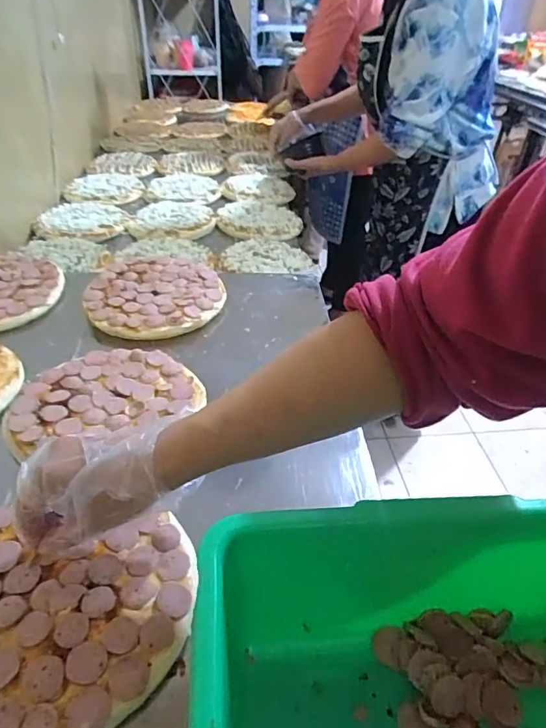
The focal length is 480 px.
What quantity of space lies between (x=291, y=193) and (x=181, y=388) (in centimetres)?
95.6

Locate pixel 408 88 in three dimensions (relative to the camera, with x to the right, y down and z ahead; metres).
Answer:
(0.273, -0.556, 0.981)

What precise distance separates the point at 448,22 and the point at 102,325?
85.1cm

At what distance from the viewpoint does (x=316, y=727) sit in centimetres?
31.1

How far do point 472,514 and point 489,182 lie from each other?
108.5 cm

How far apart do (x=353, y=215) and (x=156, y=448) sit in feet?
5.301

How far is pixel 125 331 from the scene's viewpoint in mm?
660

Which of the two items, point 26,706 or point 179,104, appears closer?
point 26,706

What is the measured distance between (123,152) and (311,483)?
150.2 cm

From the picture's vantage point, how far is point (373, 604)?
0.337 meters

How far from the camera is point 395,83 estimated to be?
1.008m

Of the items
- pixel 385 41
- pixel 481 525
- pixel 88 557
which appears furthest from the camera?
pixel 385 41

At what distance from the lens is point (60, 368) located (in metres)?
0.585

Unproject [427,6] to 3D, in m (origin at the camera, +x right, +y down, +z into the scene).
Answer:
(0.290, -0.669, 0.910)

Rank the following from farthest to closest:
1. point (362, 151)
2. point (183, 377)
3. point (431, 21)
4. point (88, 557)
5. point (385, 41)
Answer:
1. point (362, 151)
2. point (385, 41)
3. point (431, 21)
4. point (183, 377)
5. point (88, 557)

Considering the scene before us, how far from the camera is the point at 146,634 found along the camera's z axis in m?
0.347

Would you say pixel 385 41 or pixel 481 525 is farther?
pixel 385 41

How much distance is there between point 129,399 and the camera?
0.550 metres

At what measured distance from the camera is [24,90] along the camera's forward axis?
1.169 meters

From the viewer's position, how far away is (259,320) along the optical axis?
2.345ft

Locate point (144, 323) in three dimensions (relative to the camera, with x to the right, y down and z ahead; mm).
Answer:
(-177, -55, 666)

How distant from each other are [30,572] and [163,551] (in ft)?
0.332

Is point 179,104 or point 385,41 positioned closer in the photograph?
point 385,41
